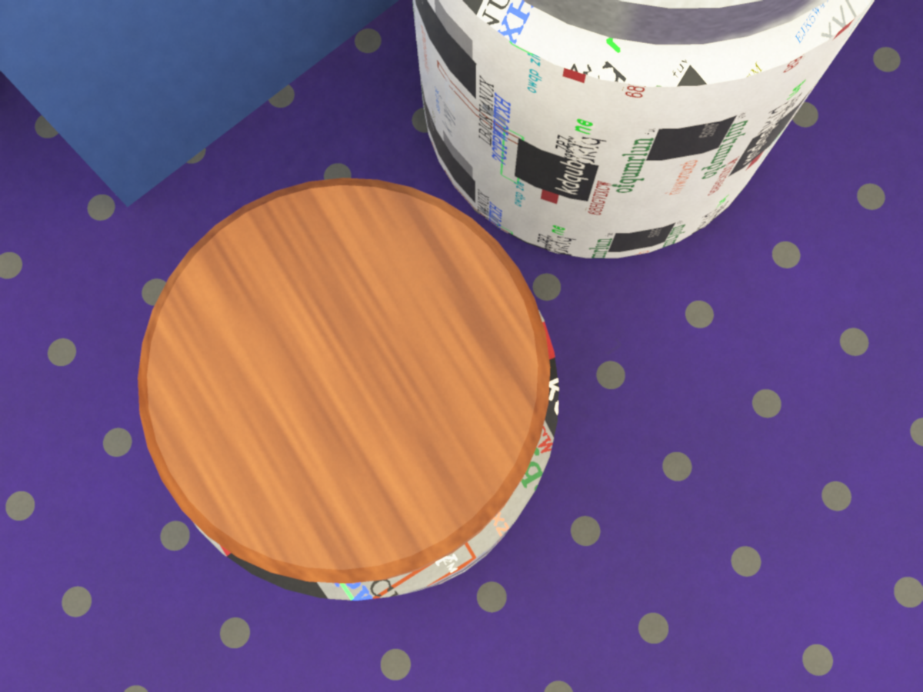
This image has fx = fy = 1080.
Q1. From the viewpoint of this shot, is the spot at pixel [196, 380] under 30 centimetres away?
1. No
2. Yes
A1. 2

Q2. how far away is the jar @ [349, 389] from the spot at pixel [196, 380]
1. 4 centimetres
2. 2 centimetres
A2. 2

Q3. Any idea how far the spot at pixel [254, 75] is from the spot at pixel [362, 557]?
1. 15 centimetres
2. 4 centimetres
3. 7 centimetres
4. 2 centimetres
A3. 1

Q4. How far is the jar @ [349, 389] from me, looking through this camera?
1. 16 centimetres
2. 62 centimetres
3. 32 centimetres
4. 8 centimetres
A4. 1

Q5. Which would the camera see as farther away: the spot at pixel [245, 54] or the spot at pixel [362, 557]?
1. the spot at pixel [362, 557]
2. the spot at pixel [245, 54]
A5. 2

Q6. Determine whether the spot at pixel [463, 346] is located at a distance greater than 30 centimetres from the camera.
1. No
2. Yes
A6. 1

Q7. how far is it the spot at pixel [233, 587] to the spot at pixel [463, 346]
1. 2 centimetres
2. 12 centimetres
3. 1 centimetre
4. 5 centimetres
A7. 2

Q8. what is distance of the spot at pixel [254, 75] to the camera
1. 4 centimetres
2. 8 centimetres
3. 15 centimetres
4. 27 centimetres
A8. 4

